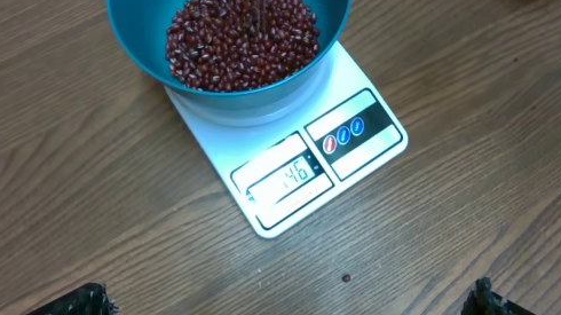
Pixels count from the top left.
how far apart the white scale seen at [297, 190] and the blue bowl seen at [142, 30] 17.0 centimetres.
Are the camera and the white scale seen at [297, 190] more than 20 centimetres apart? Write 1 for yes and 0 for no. 1
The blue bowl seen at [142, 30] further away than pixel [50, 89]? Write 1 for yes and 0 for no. 0
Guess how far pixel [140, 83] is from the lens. 35.3 centimetres.
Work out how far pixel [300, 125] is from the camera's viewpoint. 31.3 centimetres.
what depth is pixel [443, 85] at 34.6 centimetres.
